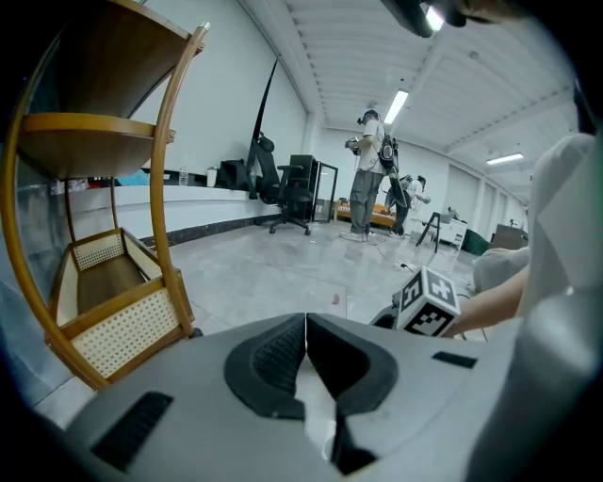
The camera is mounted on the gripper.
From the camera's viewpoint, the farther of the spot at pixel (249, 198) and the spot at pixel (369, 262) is the spot at pixel (249, 198).
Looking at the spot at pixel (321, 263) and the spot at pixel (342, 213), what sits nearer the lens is the spot at pixel (321, 263).
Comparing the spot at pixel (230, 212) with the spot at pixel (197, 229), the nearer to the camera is the spot at pixel (197, 229).
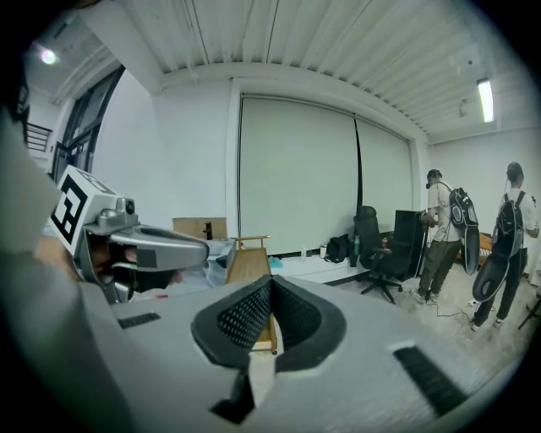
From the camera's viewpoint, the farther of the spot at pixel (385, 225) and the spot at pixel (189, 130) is the spot at pixel (385, 225).
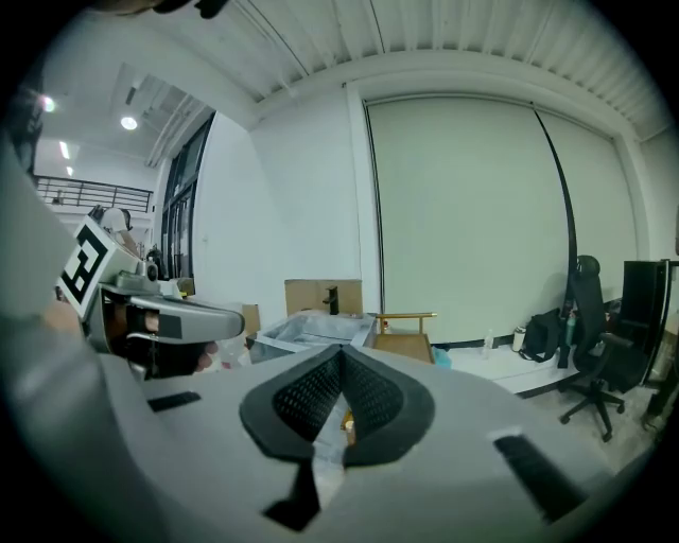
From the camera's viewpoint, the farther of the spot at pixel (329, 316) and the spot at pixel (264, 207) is the spot at pixel (264, 207).
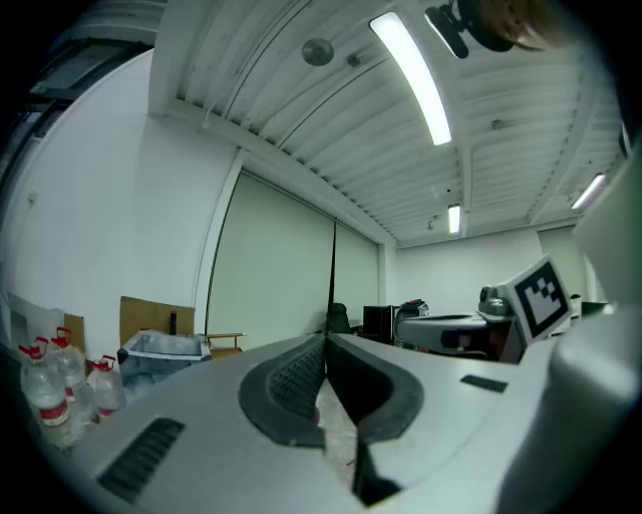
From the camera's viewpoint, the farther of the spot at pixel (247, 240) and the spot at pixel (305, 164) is the spot at pixel (305, 164).
